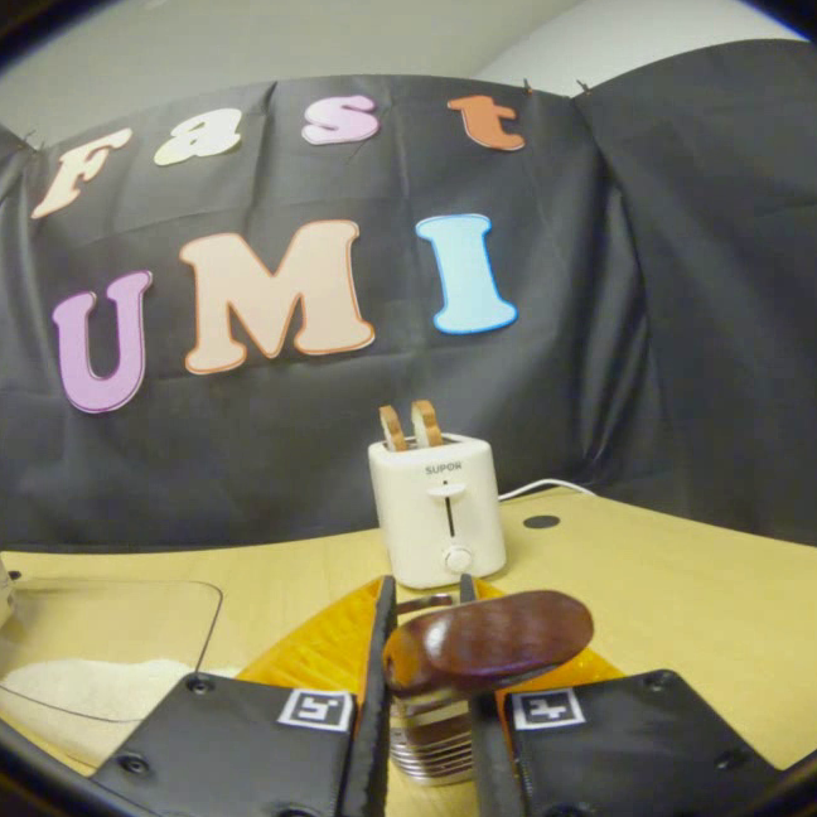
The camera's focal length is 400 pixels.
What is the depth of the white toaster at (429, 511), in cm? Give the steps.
Actual span ≈ 12.0 cm
Endpoints: (378, 518), (497, 502)
Apparent span = √((497 − 378)² + (518 − 502)²) = 120 px
Distance = focal length × actual span ÷ apparent span = 400 × 12.0 ÷ 120 = 40.0 cm
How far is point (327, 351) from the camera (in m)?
0.713
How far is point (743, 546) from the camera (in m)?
0.342
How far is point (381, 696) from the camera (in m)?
0.074
